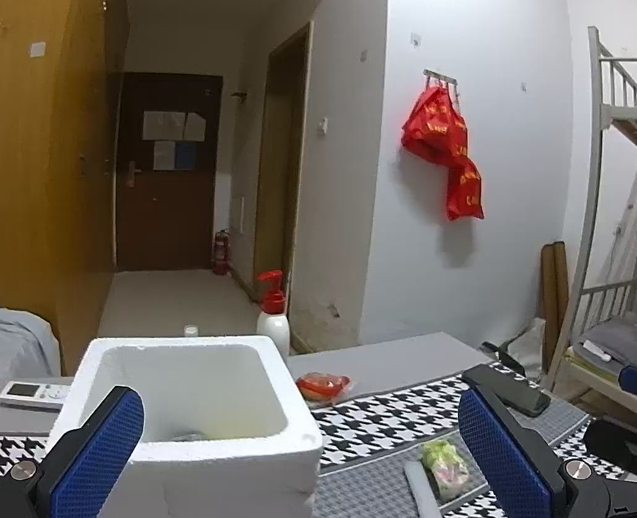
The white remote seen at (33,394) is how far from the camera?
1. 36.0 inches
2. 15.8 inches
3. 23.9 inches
2
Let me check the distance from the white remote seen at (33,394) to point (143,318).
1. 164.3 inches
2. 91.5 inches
2
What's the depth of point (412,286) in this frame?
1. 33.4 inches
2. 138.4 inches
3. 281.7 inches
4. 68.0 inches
4
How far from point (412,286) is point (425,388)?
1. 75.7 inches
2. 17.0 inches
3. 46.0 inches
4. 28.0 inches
3
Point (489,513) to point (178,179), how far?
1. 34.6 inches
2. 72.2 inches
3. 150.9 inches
3
